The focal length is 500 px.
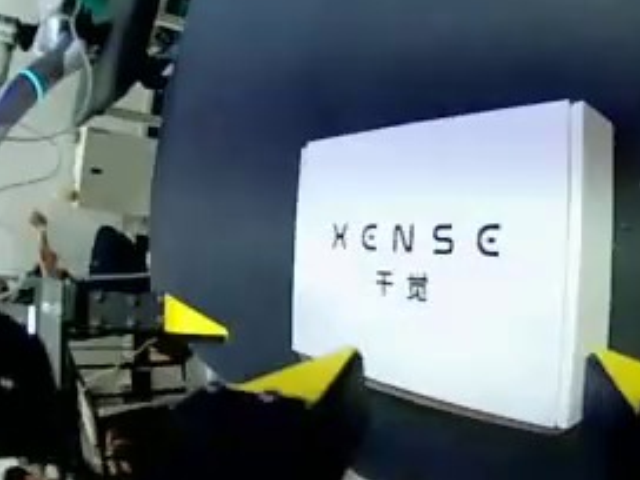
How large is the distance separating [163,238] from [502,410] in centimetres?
60.5

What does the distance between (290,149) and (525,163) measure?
26.5 centimetres

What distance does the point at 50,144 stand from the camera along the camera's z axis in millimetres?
2687

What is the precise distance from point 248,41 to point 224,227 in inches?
8.18

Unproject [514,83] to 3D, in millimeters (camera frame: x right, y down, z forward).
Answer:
(106, -87, 248)

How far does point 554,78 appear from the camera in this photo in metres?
0.23

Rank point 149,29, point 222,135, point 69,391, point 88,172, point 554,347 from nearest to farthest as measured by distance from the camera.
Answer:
point 554,347 → point 69,391 → point 222,135 → point 149,29 → point 88,172

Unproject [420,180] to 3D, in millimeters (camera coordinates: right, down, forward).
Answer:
(52, -31, 249)

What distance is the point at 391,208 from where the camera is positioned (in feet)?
0.87

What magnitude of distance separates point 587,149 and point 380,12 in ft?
0.73

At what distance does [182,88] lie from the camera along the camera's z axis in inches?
27.80

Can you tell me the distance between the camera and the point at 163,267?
71.7 centimetres

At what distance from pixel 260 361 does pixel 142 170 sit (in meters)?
2.59

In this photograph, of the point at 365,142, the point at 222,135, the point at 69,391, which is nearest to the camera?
the point at 69,391

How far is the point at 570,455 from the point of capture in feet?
0.72

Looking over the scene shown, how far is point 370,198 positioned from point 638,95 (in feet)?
0.51

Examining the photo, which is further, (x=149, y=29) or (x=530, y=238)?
(x=149, y=29)

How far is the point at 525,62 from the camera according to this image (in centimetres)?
24.2

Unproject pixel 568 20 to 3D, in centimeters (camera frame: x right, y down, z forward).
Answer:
(12.9, -11.7, 21.9)

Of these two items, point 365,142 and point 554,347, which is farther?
point 365,142

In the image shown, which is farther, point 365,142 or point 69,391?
point 365,142

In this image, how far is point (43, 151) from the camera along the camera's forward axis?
104.62 inches

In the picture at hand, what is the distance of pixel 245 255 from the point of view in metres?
0.49
